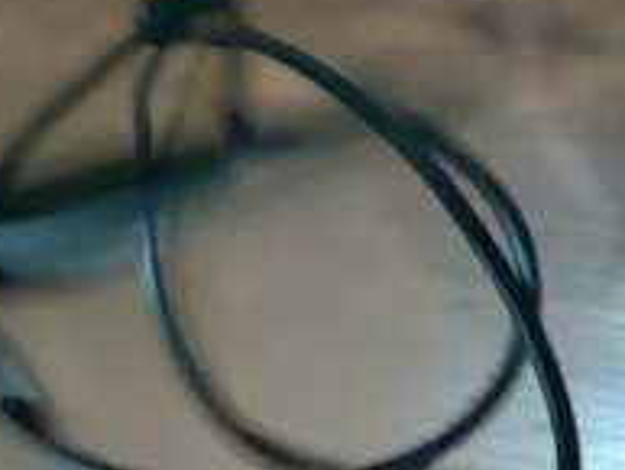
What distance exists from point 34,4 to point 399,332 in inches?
6.19

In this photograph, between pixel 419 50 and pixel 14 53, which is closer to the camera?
pixel 419 50

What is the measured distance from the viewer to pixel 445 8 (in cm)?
23.4

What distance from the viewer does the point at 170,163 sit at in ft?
1.004

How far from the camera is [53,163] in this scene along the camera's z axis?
34.2 cm

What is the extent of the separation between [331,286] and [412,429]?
0.042 m

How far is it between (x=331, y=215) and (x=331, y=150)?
0.056 ft

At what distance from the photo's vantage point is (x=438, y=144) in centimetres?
24.3

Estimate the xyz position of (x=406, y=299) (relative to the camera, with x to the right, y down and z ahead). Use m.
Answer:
(0.024, 0.016, 0.260)

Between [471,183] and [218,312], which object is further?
[218,312]

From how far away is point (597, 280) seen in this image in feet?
0.736

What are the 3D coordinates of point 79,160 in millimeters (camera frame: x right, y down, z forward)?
(-71, -23, 333)

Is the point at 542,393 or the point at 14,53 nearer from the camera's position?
the point at 542,393

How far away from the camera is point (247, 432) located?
0.310m

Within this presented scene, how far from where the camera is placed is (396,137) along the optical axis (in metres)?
0.250

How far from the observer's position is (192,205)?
30.4cm

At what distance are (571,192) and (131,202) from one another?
0.147 metres

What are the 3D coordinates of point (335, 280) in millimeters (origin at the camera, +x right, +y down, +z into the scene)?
(7, 12, 275)

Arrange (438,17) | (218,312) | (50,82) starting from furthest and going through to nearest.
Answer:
(50,82) > (218,312) > (438,17)

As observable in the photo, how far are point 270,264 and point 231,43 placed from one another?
0.060 m

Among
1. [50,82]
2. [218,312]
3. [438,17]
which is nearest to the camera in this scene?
[438,17]

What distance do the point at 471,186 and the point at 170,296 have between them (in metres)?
0.115

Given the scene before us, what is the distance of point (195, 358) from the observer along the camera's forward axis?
31.8cm
